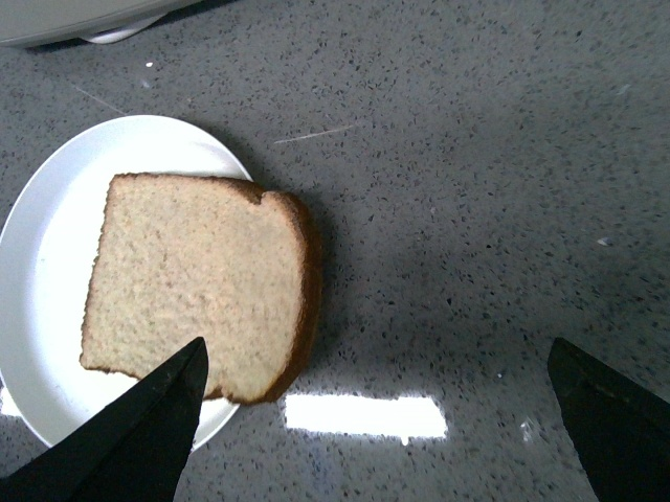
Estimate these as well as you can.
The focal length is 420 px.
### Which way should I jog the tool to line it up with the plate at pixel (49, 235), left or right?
Left.

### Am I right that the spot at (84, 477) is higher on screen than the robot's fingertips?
No.

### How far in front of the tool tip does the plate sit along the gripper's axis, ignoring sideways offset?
14.2 cm.

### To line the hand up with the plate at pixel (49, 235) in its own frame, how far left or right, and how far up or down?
Left 17.9 cm and down 4.3 cm.

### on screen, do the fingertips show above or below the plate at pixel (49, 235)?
Below.

